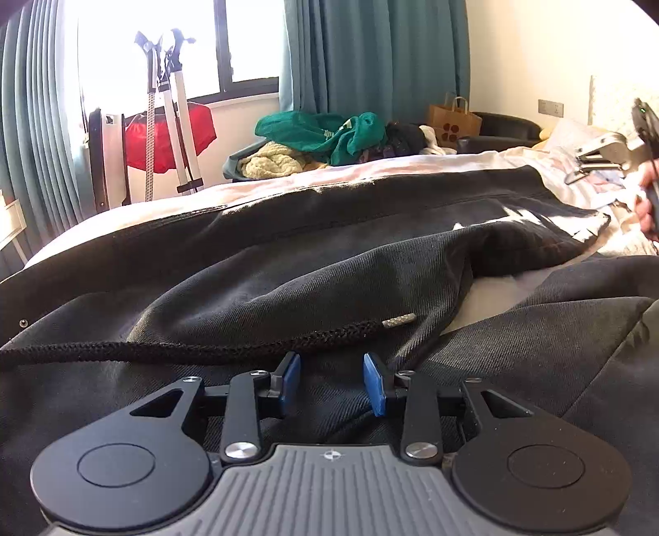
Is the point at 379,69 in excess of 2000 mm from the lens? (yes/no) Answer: no
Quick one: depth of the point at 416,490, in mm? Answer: 50 mm or so.
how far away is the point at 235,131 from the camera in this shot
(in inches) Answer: Maybe 57.7 in.
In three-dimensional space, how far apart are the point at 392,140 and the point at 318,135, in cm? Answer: roughly 34.5 cm
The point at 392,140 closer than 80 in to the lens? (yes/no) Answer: yes
